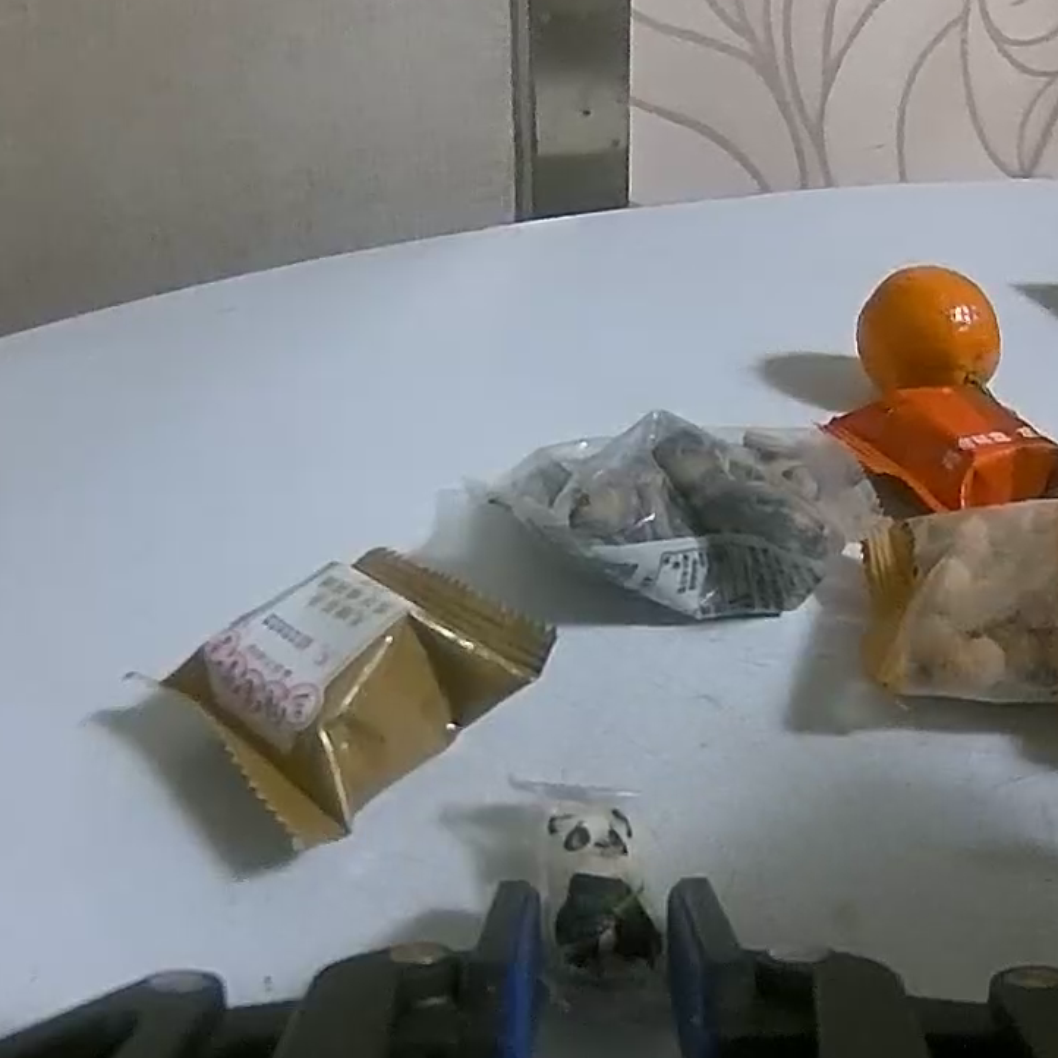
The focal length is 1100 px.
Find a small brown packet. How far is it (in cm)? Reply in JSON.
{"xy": [337, 686], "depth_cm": 18.2}
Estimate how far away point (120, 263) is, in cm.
46.2
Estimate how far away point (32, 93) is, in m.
0.40
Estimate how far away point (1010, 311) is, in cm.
39.4
